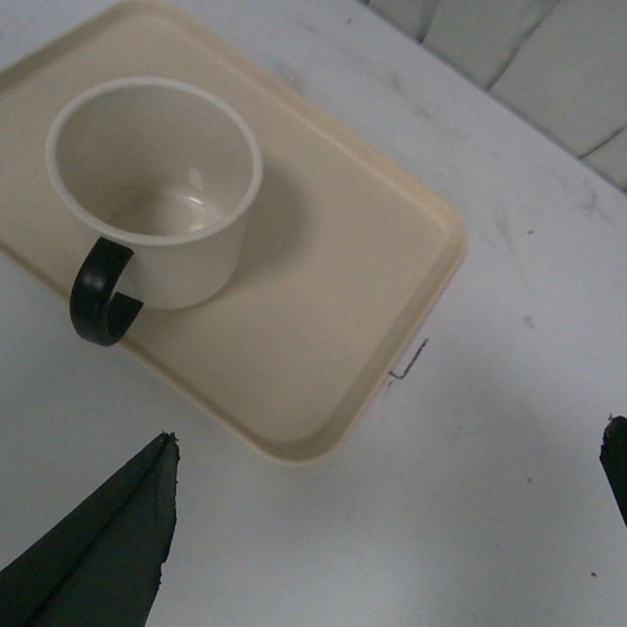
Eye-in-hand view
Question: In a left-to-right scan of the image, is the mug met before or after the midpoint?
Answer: before

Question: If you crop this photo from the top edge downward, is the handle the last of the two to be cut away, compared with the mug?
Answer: yes

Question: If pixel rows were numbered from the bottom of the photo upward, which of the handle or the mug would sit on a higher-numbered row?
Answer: the mug

